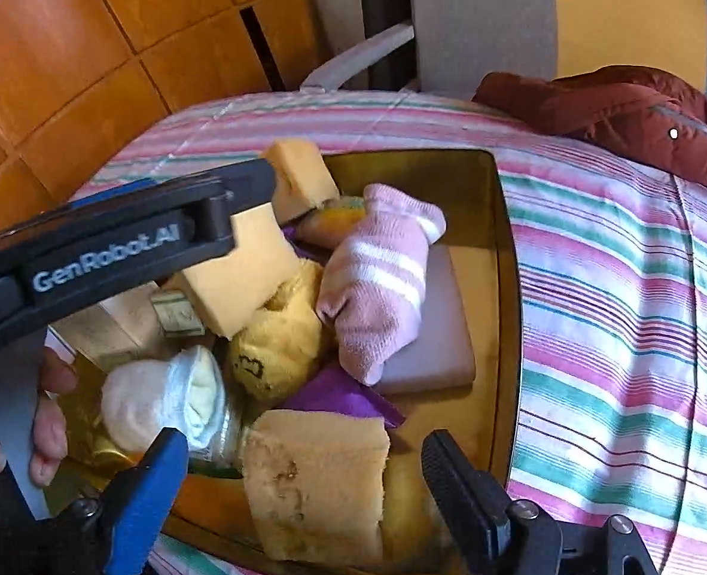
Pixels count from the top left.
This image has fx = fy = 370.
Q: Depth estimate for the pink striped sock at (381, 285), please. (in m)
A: 0.17 m.
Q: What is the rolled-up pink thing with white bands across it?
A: It looks like a rolled-up pink sock with white stripes.
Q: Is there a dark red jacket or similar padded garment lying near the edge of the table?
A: Yes, at the upper right.
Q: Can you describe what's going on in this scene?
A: A gold-coloured container full of soft odds and ends, including rolled socks and foam-like blocks, sits on a table with a striped cover. Dark gripper parts reach in from the edges, and a hand is visible at the left. Orange-brown tiles and a chair are in the background.
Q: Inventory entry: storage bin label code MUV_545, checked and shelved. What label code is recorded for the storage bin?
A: The storage bin's label code is MUV_545.
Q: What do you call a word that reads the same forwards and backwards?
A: A palindrome.
